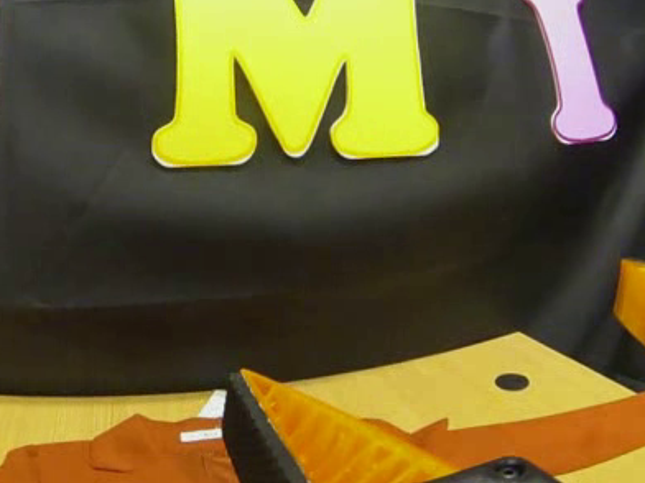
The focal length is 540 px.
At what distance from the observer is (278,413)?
12.8cm

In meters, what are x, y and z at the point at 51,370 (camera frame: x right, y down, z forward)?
(-0.300, 0.184, 0.543)

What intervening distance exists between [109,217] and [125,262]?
0.187 feet

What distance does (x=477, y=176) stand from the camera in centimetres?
67.1

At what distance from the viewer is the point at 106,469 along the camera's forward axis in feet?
1.503

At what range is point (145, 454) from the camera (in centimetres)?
49.7

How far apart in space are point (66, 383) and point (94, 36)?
1.502 ft

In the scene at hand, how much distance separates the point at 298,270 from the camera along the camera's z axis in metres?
0.593

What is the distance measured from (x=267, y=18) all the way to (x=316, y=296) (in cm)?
35.9

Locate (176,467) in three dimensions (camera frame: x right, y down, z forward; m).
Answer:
(-0.125, 0.270, 0.490)

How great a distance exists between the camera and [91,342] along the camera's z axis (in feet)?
1.766

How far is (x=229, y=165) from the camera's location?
52.4cm

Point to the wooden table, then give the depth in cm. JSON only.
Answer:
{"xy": [515, 403], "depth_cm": 67.3}

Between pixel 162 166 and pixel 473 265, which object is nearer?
pixel 162 166

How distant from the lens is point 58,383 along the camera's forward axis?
0.557 m

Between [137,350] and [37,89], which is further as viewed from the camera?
[137,350]

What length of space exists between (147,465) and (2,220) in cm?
32.6
